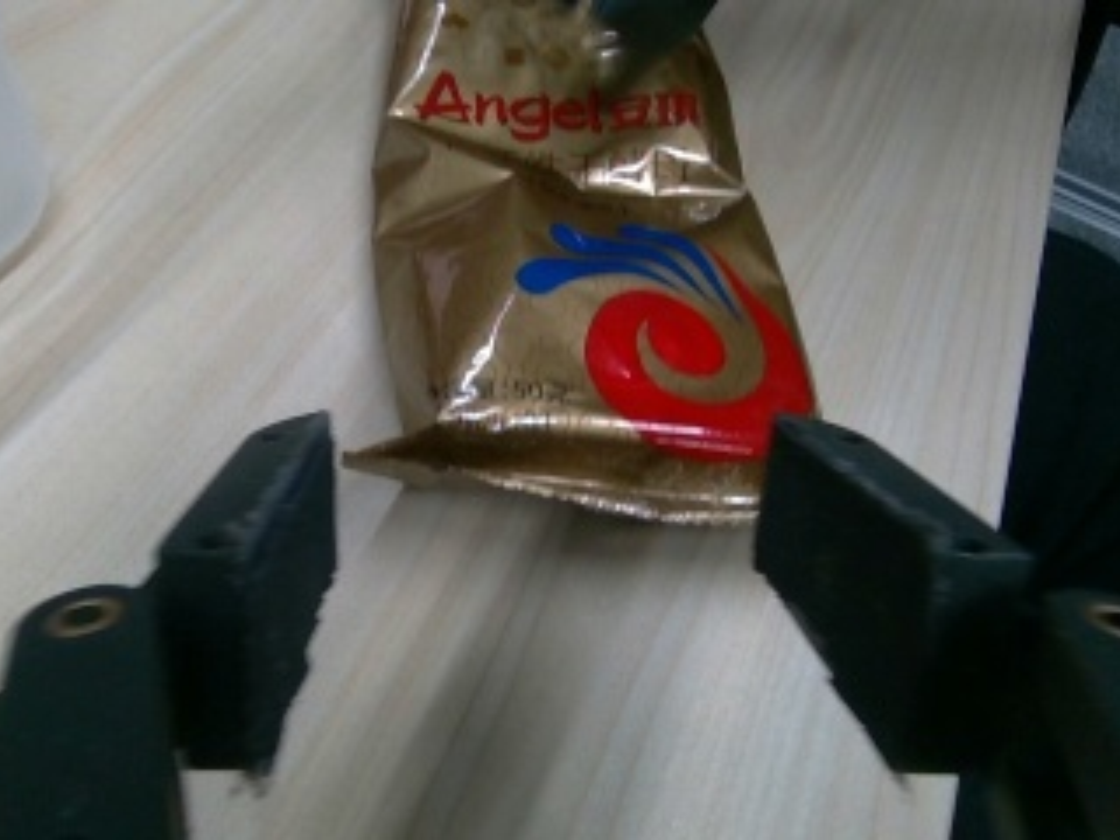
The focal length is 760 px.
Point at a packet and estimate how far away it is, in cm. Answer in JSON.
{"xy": [600, 299], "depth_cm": 14.7}
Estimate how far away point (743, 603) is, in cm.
14.9
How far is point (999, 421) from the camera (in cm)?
17.4
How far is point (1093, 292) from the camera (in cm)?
27.7
